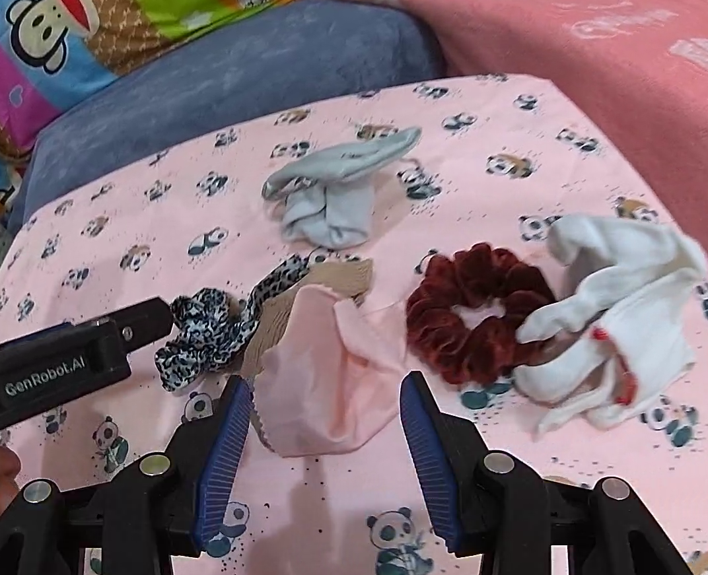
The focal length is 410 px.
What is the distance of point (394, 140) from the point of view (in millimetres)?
238

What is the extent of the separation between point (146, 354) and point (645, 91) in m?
0.48

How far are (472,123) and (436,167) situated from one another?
0.07 metres

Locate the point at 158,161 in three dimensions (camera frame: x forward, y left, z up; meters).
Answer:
(0.392, 0.209, 0.137)

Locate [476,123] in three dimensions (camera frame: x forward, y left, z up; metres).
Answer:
(0.316, -0.105, 0.138)

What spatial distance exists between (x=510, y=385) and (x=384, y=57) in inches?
22.23

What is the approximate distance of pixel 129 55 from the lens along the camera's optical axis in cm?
65.5

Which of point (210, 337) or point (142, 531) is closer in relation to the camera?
point (142, 531)

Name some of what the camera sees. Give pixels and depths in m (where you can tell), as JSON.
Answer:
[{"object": "white glove", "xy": [613, 313], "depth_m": 0.144}, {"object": "leopard-print scrunchie", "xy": [204, 337], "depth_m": 0.212}, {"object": "dark red scrunchie", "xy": [474, 317]}, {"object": "pink blanket", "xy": [652, 41]}, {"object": "pink cloth", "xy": [322, 385], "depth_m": 0.178}]

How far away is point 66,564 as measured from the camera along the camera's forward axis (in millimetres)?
51

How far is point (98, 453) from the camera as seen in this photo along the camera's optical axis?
0.654ft

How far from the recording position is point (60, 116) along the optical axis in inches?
25.36

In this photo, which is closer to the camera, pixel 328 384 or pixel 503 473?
pixel 503 473

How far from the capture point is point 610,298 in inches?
5.72

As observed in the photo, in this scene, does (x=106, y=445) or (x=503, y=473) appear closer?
(x=503, y=473)

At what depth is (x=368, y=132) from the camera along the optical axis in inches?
13.06

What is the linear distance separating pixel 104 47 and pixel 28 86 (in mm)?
176

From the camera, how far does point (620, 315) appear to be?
0.14m
